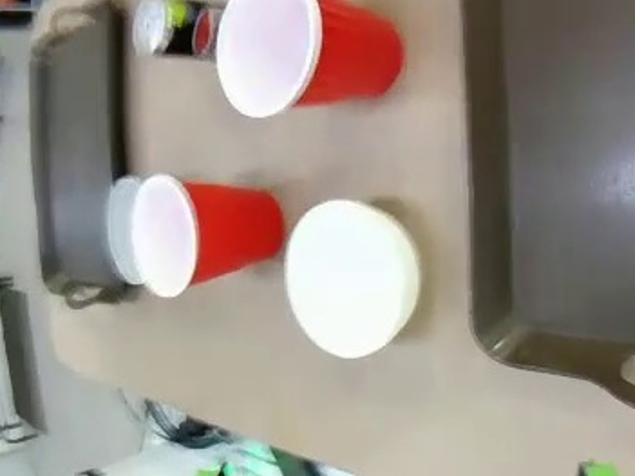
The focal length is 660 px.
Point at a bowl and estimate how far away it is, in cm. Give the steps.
Pixel: (351, 277)
Opposite edges: (352, 199), (352, 357)
Span in the image = 357 − 199 = 158 px
Real span ≈ 11.3 cm
Distance from the camera = focal length × real span ÷ span in the image = 660 × 11.3 ÷ 158 = 47.2 cm
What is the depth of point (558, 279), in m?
0.41
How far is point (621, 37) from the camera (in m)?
0.35
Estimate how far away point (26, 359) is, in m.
3.65
